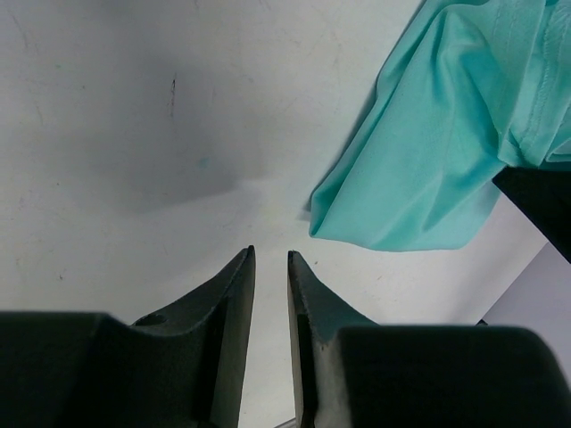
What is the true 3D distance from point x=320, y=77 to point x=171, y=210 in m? Around 0.09 meters.
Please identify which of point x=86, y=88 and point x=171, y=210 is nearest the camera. Point x=86, y=88.
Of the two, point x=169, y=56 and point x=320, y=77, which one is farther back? Point x=320, y=77.
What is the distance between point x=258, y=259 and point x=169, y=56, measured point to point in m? Around 0.13 meters.
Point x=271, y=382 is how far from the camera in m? Around 0.34 meters.
